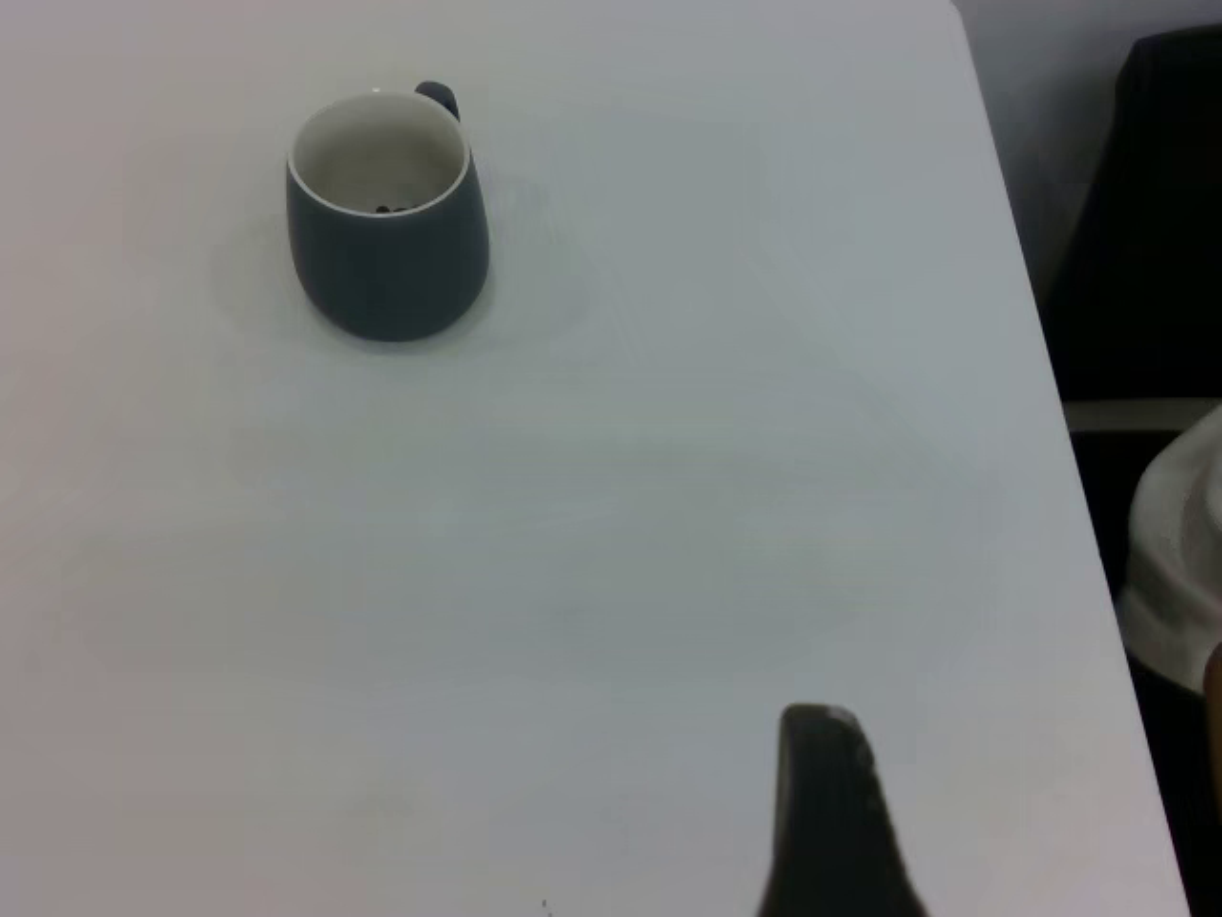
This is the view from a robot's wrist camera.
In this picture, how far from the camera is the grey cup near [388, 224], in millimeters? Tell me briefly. The depth of the grey cup near [388, 224] is 496 mm.
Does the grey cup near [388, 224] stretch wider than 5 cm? yep
